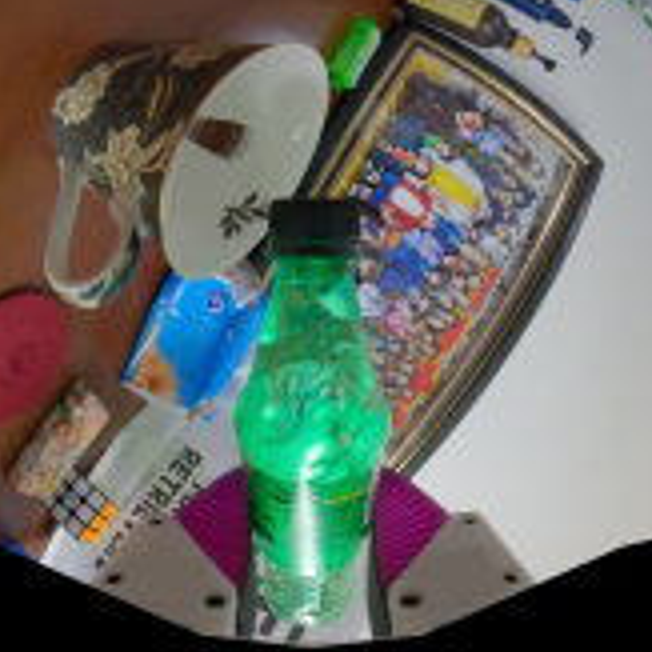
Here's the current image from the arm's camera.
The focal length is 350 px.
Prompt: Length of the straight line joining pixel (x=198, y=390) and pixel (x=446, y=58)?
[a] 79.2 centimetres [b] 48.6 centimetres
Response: [b] 48.6 centimetres

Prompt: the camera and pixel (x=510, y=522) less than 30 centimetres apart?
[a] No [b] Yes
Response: [a] No

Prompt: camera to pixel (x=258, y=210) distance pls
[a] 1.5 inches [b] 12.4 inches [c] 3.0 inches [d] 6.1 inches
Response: [d] 6.1 inches

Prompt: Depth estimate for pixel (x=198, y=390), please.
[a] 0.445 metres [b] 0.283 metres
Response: [b] 0.283 metres

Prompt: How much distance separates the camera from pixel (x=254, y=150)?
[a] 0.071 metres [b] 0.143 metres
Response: [b] 0.143 metres

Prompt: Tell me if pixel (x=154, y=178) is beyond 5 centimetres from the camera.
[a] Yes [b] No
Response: [a] Yes

